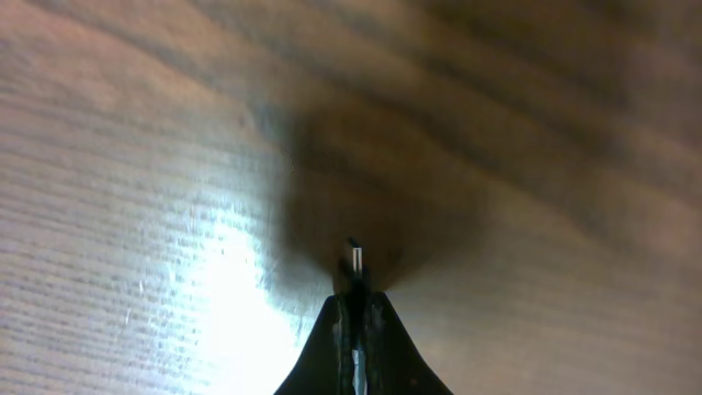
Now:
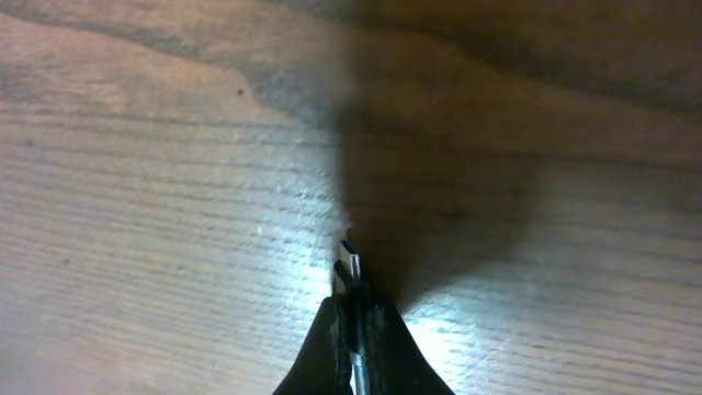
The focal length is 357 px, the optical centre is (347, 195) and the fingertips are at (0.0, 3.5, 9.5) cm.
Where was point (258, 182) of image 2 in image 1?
[233, 204]
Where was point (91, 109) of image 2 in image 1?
[71, 100]
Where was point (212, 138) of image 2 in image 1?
[199, 156]
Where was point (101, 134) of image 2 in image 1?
[72, 127]
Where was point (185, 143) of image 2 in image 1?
[170, 154]
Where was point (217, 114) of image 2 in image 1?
[212, 136]
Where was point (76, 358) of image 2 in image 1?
out of view
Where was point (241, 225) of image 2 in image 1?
[203, 241]
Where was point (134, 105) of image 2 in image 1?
[124, 108]
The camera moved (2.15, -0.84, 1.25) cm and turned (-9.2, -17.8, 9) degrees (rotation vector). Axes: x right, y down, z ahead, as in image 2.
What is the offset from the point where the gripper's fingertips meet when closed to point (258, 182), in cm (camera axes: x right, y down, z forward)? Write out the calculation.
In image 1: (233, 204)
Lens distortion: small
Corrected for the turn = (233, 204) rotated by (9.2, 17.8, -9) degrees = (345, 156)
Disparity in x = 345 - 258 = 87 px
Pixels from centre = 345 - 347 = -2 px
Depth = (focal length · move right - pixels from centre · move ahead) / disparity = (357 · 2.15 - (-2) · 1.25) / 87 = (767.55 - (-2.5)) / 87 = 770.05 / 87 = 8.9 cm
Right of the camera = (x - centre x) · depth / focal length = (258 - 347) · 8.9 / 357 = -2.2 cm
Down from the camera = (y - centre y) · depth / focal length = (182 - 195) · 8.9 / 357 = -0.3 cm
From the fingertips = (right, down, depth) - fingertips = (-2.2, -0.3, 8.9) - (0.0, 3.5, 9.5) = (-2.2, -3.8, -0.6) cm
Between the fingers? no
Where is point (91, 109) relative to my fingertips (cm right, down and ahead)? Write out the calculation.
In image 1: (71, 100)
Lens distortion: small
Corrected for the turn = (71, 100) rotated by (9.2, 17.8, -9) degrees = (197, 89)
Disparity in x = 197 - 91 = 106 px
Pixels from centre = 197 - 347 = -150 px
Depth = (focal length · move right - pixels from centre · move ahead) / disparity = (357 · 2.15 - (-150) · 1.25) / 106 = (767.55 - (-187.5)) / 106 = 955.05 / 106 = 9.0 cm
Right of the camera = (x - centre x) · depth / focal length = (91 - 347) · 9.0 / 357 = -6.5 cm
Down from the camera = (y - centre y) · depth / focal length = (109 - 195) · 9.0 / 357 = -2.2 cm
From the fingertips = (right, down, depth) - fingertips = (-6.5, -2.2, 9.0) - (0.0, 3.5, 9.5) = (-6.5, -5.7, -0.5) cm
Between the fingers? no
